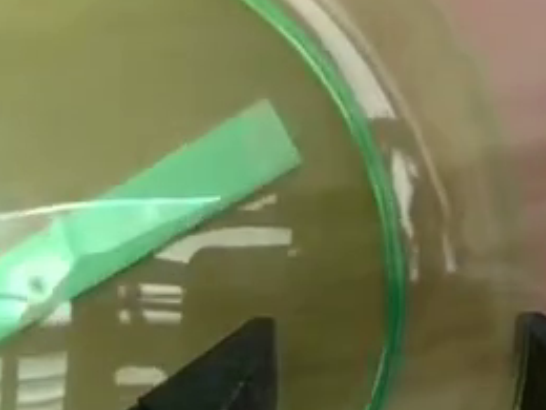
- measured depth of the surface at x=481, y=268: 11.2 centimeters
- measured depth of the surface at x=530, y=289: 11.1 centimeters
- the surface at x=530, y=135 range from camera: 11.0 centimeters
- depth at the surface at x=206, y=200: 11.7 centimeters
